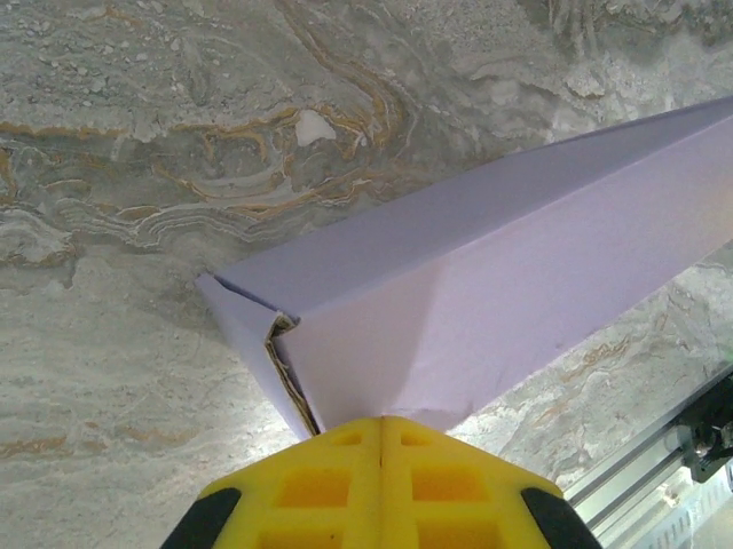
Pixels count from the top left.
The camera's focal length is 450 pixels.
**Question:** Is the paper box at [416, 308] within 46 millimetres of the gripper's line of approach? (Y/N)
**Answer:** Y

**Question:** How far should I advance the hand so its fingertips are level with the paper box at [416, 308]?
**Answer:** 2.3 centimetres

